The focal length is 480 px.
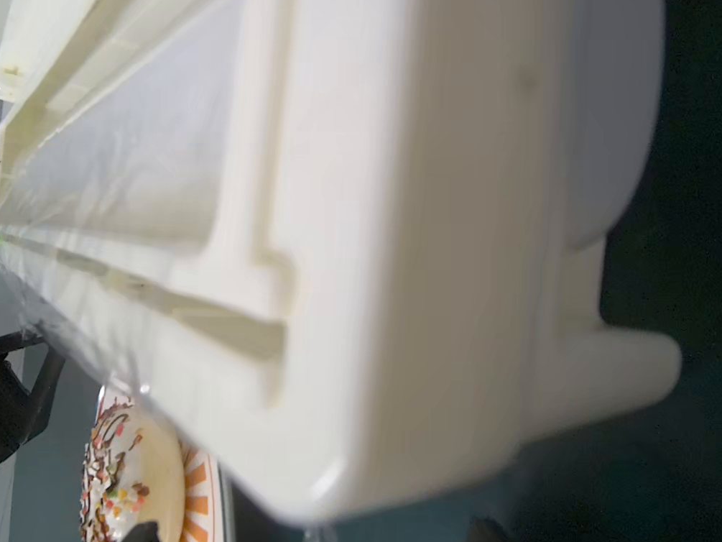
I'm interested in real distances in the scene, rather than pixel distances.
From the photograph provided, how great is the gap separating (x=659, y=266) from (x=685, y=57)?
3.5cm

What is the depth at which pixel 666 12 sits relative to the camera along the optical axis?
0.099 m

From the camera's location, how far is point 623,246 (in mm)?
99

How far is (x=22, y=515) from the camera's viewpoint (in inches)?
19.53

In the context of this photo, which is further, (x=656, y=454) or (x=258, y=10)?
(x=656, y=454)

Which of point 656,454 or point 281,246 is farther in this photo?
point 656,454

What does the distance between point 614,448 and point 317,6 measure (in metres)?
0.090

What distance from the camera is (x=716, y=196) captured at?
3.55 inches

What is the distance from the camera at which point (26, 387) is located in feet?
0.890

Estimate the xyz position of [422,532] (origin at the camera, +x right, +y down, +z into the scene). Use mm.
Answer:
(14, 60, 121)

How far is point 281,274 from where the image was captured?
0.130 ft

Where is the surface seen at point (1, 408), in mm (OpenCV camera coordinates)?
(-200, 71, 240)

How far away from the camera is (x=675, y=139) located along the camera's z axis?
0.095 meters

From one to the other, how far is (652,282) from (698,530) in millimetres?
38

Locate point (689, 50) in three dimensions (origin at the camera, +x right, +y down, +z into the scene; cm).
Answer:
(5.6, -3.6, 9.5)

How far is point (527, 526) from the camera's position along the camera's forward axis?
0.104m

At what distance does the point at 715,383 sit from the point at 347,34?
0.273ft

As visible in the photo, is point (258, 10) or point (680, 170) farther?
point (680, 170)

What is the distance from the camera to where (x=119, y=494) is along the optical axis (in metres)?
0.170

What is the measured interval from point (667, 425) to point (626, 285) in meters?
0.024

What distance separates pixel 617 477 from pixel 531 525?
2.0cm
